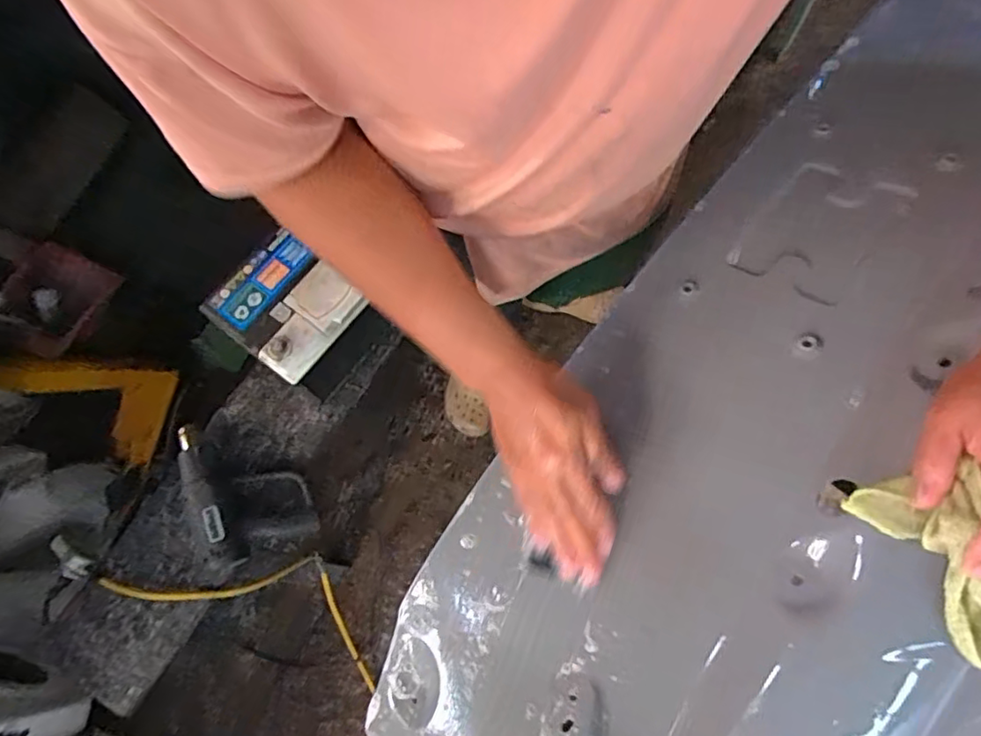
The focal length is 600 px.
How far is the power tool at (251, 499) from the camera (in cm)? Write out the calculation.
Edges: (211, 445), (212, 569)
Actual size parallel to the image plane ≈ 19.3 cm
Size in pixels = √((212 − 211)² + (569 − 445)²) = 124 px
Distance from the camera = focal length × actual size / size in pixels = 600 × 19.3 / 124 = 93.4 cm
